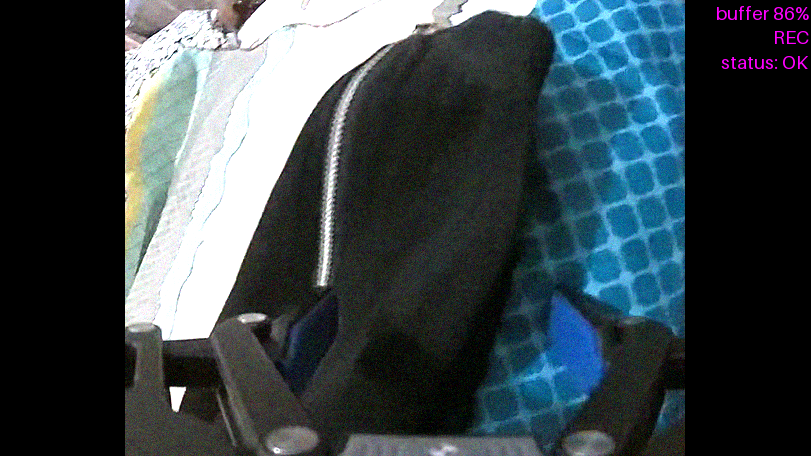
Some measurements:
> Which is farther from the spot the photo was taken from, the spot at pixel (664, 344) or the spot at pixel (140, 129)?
The spot at pixel (140, 129)
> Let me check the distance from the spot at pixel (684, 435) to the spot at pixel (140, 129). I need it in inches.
About 30.7 in
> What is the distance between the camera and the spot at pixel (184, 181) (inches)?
About 24.2 in
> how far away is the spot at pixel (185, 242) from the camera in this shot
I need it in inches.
About 20.1 in
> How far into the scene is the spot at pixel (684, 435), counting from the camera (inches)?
About 2.1 in
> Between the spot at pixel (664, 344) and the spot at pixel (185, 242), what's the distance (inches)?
About 20.3 in
